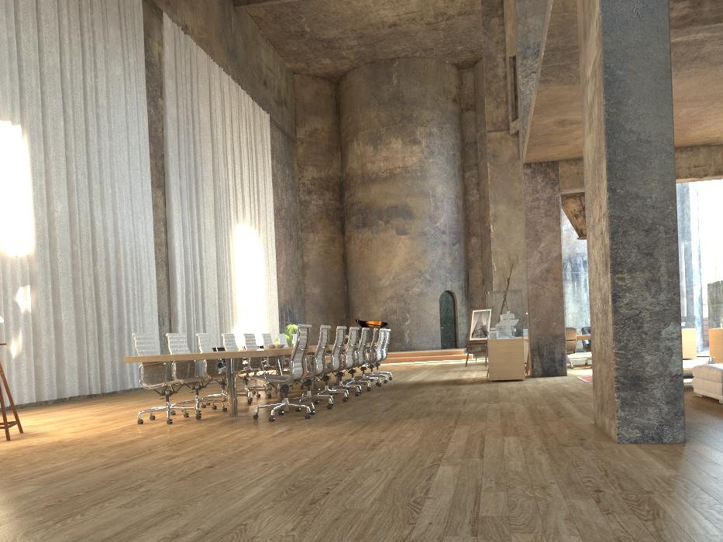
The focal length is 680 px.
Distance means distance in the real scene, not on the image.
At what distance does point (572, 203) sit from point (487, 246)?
21.0ft

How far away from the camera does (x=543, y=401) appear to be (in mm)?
7858

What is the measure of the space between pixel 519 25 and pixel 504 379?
20.9ft

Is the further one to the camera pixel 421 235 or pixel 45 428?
pixel 421 235

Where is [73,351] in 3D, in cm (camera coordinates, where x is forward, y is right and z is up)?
(1165, -500, -138)

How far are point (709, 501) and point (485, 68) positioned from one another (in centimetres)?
1843

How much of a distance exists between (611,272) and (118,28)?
1268cm

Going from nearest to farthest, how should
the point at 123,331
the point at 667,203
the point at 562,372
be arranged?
1. the point at 667,203
2. the point at 562,372
3. the point at 123,331

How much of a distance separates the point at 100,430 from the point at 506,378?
688 centimetres

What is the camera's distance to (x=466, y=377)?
43.1ft

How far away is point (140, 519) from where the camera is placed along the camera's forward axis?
3.12m

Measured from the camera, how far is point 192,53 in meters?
18.0

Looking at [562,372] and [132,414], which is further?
[562,372]

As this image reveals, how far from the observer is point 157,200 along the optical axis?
15723 millimetres

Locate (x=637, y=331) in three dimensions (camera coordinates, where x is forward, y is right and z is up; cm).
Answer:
(475, 191, -42)

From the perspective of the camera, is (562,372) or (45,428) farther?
(562,372)

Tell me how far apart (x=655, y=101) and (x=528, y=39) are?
28.0 feet

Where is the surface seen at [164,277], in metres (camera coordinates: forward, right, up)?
(15.67, -4.52, -0.16)

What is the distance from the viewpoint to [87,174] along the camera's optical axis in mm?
12836

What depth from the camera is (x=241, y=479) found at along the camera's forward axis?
400 cm

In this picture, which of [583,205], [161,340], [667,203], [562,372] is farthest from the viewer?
[583,205]

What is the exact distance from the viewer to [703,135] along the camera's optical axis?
11419mm

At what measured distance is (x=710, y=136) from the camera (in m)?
11.5
